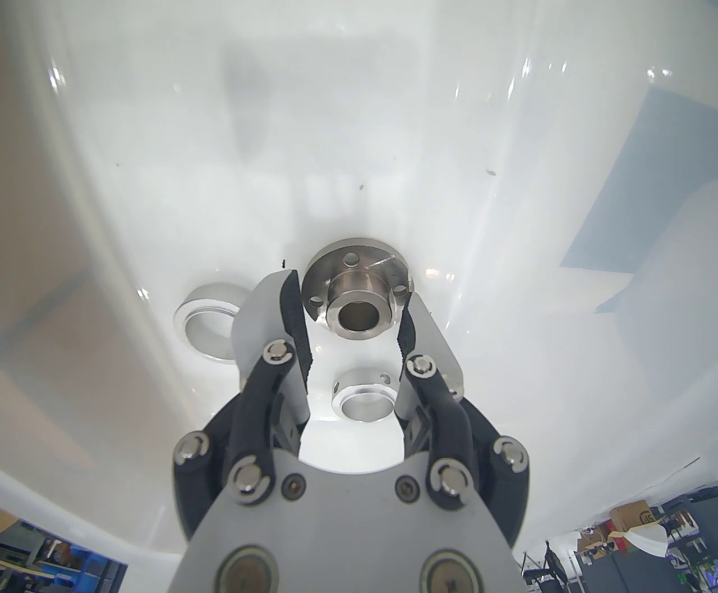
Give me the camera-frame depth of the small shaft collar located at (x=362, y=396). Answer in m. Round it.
Looking through the camera, the small shaft collar located at (x=362, y=396) is about 0.19 m away.
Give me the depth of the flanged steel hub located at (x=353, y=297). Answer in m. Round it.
From the viewpoint of this photo, the flanged steel hub located at (x=353, y=297) is 0.11 m away.
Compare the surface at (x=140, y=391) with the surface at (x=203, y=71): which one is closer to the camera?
Of the two, the surface at (x=140, y=391) and the surface at (x=203, y=71), the one nearest the camera is the surface at (x=203, y=71).
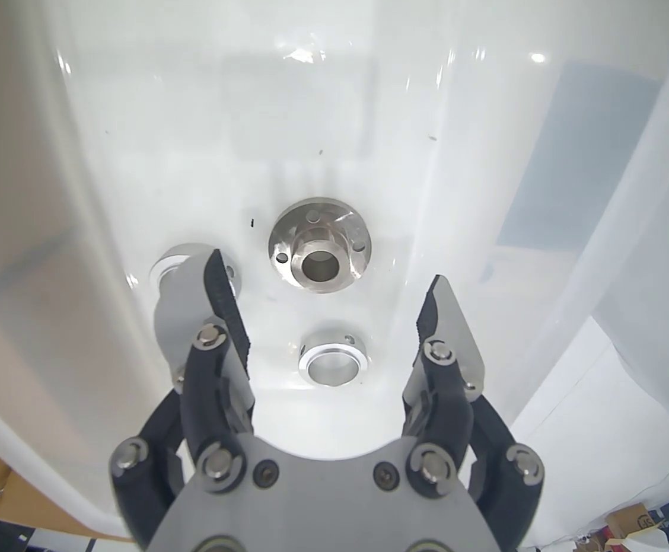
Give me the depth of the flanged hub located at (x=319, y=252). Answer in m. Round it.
Looking through the camera, the flanged hub located at (x=319, y=252) is about 0.14 m away.
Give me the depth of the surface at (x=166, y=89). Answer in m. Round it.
From the viewpoint of this photo, the surface at (x=166, y=89) is 0.12 m away.
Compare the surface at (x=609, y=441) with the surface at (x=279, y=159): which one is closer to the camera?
Of the two, the surface at (x=609, y=441) and the surface at (x=279, y=159), the one nearest the camera is the surface at (x=279, y=159).
